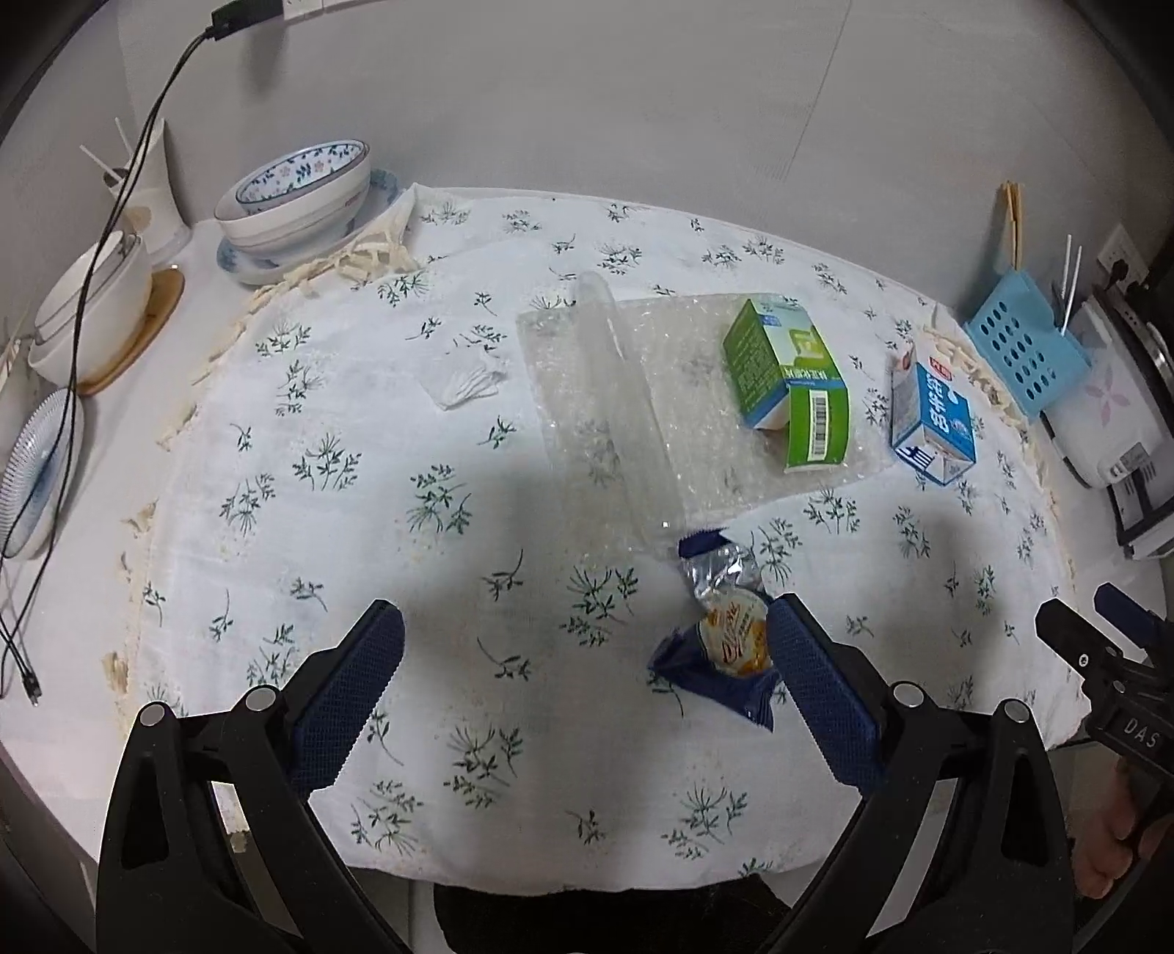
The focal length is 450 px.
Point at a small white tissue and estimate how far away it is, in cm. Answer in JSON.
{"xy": [462, 376], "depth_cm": 27.6}
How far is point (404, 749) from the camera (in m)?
0.18
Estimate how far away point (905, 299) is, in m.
0.41
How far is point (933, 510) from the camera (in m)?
0.27
